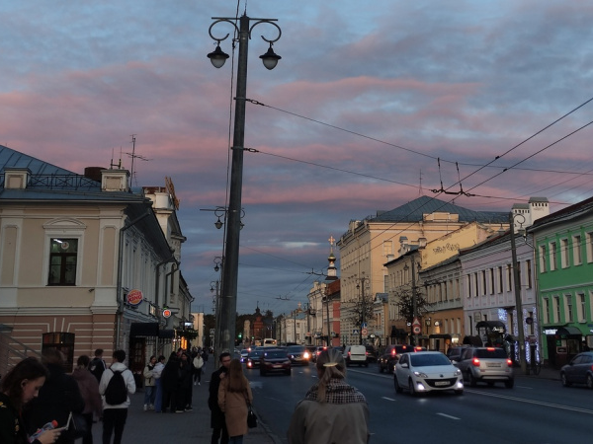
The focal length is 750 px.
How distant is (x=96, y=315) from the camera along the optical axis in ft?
101

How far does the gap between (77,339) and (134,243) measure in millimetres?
7649

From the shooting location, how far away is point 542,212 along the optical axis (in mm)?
56834

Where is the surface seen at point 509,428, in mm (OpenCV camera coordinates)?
(4460, 4336, 15698)

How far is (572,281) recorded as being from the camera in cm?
4513

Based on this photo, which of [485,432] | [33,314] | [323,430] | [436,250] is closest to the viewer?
[323,430]

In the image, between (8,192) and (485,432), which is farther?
(8,192)

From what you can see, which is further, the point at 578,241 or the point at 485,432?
the point at 578,241

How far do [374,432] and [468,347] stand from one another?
1812cm

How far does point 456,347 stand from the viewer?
37469 mm

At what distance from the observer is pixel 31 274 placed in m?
31.0

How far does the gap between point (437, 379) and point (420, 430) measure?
943cm

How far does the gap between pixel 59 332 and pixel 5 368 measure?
695 cm

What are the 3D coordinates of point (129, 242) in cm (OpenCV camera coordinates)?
(-766, 93, 3492)

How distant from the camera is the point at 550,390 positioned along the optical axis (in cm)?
2869

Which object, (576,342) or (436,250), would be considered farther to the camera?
(436,250)

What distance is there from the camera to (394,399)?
24.6 m

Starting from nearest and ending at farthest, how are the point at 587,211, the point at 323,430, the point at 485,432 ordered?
1. the point at 323,430
2. the point at 485,432
3. the point at 587,211

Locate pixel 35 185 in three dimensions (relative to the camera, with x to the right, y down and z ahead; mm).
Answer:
(-11132, -1580, 32444)

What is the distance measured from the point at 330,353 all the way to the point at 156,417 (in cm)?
1544

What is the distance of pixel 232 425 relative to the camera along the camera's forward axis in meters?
9.88

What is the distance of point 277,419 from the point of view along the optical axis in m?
20.0

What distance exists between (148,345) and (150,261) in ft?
17.6
